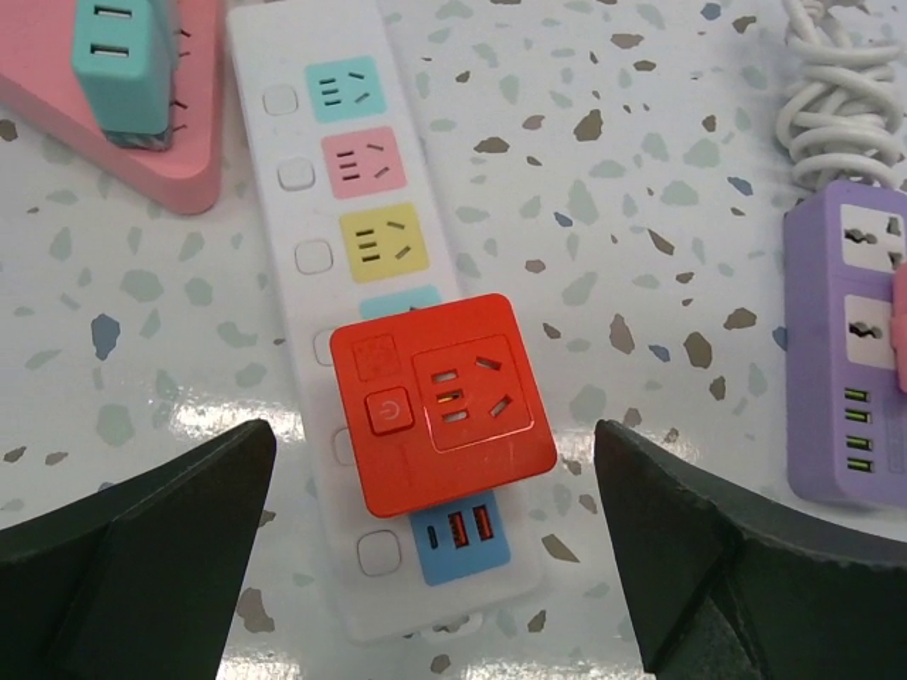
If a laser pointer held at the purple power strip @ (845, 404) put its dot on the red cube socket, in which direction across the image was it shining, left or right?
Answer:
left
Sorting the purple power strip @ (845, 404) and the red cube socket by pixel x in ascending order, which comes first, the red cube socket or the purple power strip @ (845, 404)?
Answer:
the red cube socket
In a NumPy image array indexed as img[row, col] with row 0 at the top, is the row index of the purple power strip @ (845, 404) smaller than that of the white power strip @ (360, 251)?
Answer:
no
